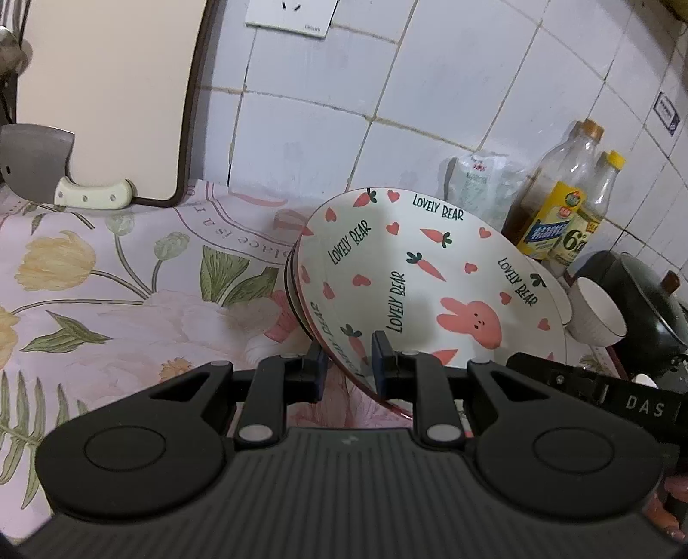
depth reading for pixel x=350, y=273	20 cm
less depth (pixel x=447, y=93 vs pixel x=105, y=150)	Pixel x=105, y=150
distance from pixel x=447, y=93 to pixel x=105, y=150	40 cm
